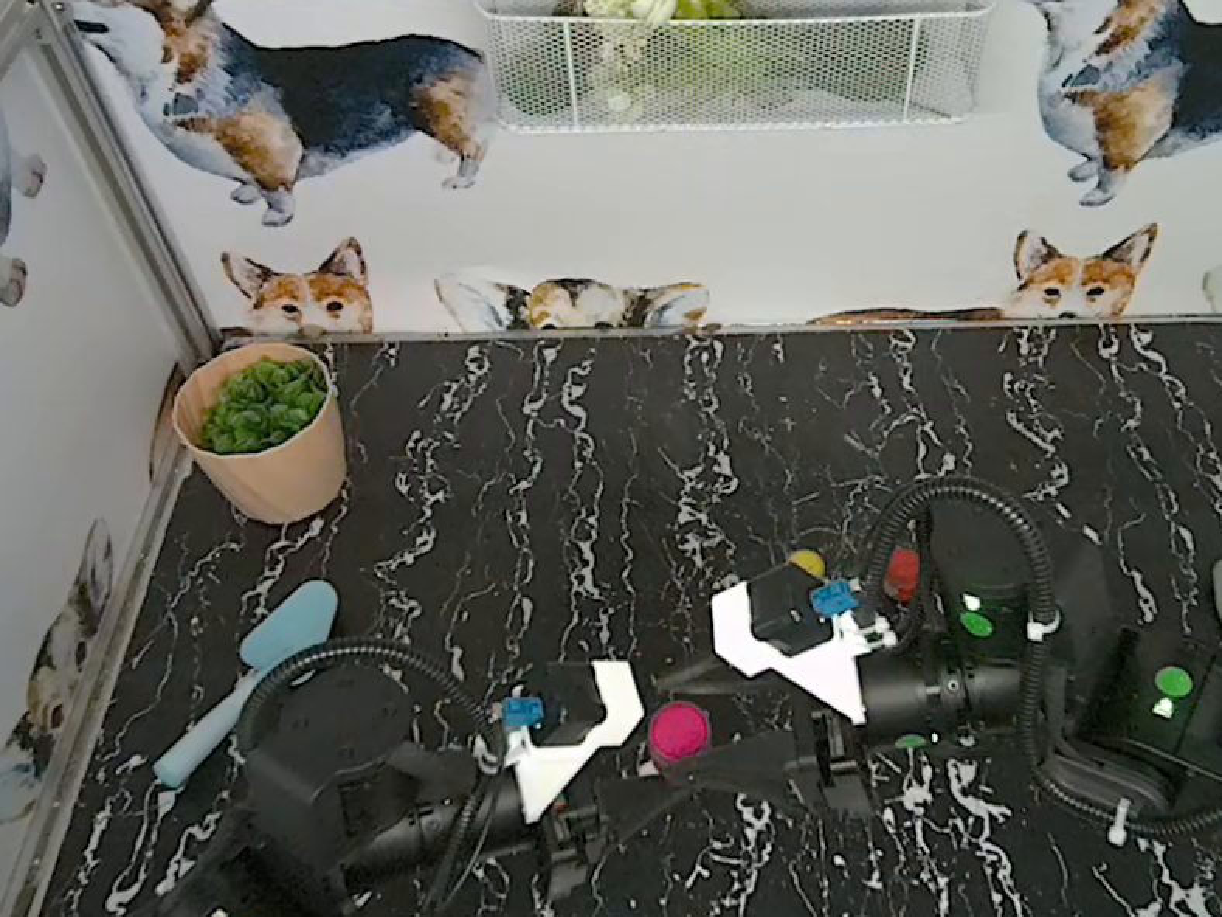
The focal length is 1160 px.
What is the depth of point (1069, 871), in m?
0.877
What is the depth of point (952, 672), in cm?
55.8
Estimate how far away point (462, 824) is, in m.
0.570
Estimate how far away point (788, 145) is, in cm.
112.4
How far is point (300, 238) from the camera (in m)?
1.194
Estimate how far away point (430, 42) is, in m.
1.028
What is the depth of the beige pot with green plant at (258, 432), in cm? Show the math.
Actual size: about 17.6 cm
Endpoints: (244, 337), (271, 526)
Size in the image = sqrt((271 - 244)^2 + (526 - 337)^2) = 191 px
Depth = focal length * actual size / size in the image = 1160 * 17.6 / 191 = 106.9 cm
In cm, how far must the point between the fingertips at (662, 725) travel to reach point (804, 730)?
8.9
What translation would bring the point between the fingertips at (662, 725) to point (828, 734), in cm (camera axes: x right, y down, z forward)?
8.1, -0.9, -5.2
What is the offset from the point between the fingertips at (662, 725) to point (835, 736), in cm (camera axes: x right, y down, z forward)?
8.4, -0.8, -5.4
